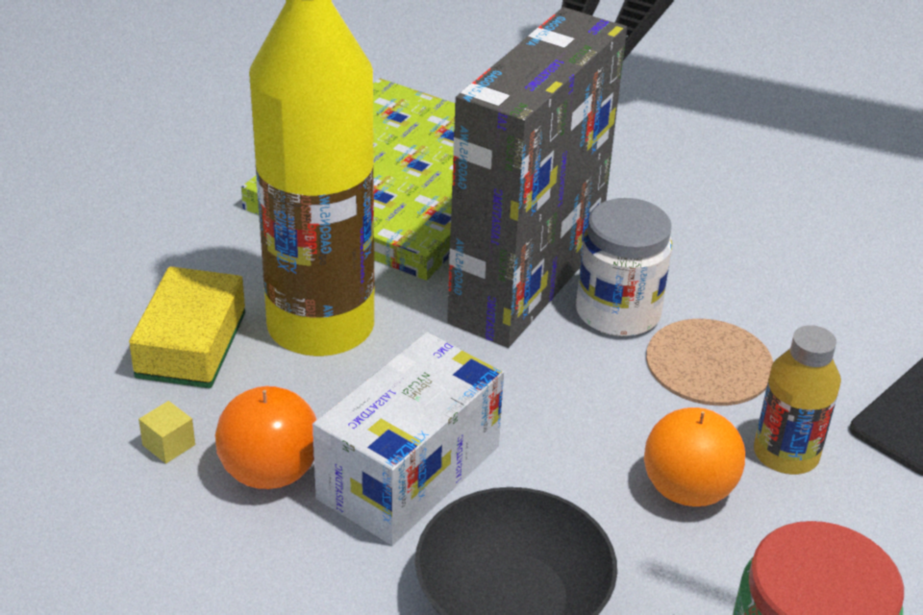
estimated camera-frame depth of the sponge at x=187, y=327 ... 109.0 cm.
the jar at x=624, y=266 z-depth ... 110.8 cm.
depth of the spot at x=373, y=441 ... 95.0 cm.
